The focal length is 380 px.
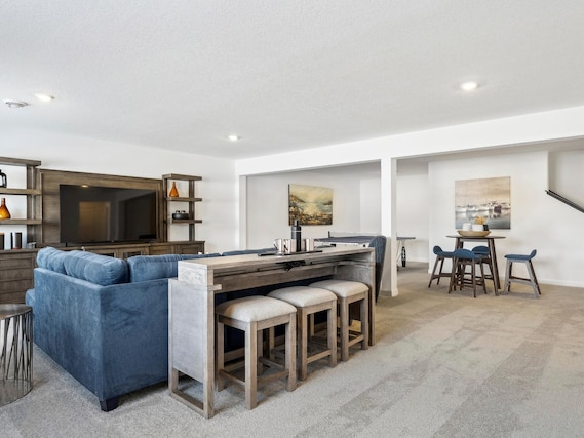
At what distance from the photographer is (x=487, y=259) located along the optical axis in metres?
6.02

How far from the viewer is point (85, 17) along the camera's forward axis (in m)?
2.34

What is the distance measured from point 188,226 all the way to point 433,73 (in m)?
5.07

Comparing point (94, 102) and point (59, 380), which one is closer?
point (59, 380)

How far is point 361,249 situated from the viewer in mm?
3375

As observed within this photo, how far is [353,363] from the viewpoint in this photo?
297 centimetres

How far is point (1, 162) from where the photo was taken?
4816 millimetres

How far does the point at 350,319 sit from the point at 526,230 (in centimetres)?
468

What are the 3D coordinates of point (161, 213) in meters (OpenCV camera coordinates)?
(-2.23, -0.09, 6.56)

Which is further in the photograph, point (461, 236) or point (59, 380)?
point (461, 236)

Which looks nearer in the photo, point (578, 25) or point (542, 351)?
point (578, 25)

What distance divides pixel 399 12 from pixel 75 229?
5114mm

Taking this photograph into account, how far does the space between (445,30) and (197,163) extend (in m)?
5.44

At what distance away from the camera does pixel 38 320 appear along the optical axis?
3.25m

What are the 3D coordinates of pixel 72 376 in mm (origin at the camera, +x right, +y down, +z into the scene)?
(-1554, 1119, 2720)

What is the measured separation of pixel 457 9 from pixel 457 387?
2.38 metres

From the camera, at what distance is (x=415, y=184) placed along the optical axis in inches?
394

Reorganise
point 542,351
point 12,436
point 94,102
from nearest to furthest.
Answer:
point 12,436 < point 542,351 < point 94,102

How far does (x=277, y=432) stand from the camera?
6.60 ft

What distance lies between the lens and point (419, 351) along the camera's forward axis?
321cm

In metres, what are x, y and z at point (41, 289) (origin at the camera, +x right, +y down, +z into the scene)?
(-2.07, 0.59, 3.18)

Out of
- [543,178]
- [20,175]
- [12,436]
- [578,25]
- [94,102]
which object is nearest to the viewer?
[12,436]

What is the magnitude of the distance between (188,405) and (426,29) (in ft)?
9.20
